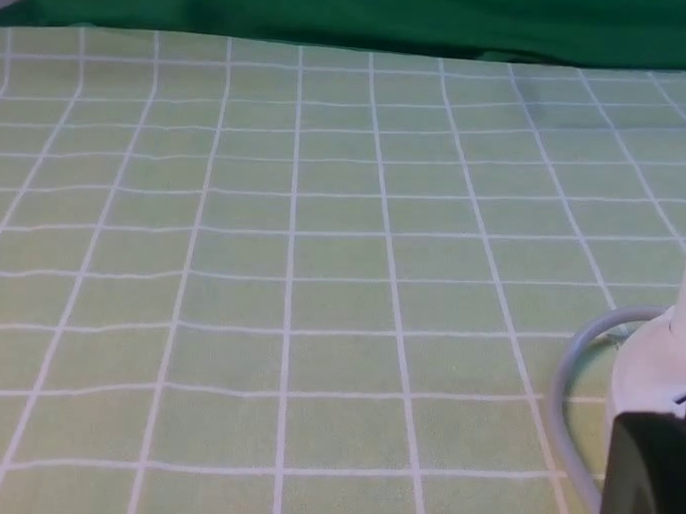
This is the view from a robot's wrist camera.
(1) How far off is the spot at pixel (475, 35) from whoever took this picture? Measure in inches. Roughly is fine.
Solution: about 25 in
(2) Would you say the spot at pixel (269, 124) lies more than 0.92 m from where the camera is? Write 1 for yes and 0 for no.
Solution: 0
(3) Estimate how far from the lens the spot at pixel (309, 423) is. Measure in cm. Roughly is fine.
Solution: about 34 cm
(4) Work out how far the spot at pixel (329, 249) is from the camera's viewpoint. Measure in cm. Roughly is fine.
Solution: about 44 cm
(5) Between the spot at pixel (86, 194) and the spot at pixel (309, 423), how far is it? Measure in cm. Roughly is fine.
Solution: about 21 cm
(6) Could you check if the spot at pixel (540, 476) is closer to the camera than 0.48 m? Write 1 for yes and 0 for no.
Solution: 1
